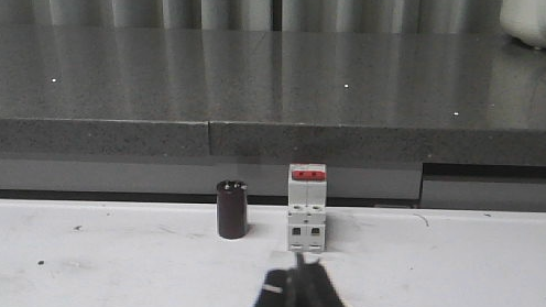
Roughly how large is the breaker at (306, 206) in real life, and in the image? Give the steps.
Actual size ≈ 8.2 cm
Endpoints: (305, 251), (308, 164)
Size in the image = sqrt((308 - 305)^2 + (251 - 164)^2) = 87 px
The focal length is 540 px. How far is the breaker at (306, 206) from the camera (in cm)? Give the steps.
Distance from the camera = focal length * actual size / size in the image = 540 * 8.2 / 87 = 50.9 cm
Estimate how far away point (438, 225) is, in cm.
56.1
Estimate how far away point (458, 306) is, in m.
0.44
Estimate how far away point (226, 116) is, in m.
0.58
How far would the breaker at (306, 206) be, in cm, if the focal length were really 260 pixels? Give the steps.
Distance from the camera = focal length * actual size / size in the image = 260 * 8.2 / 87 = 24.5 cm
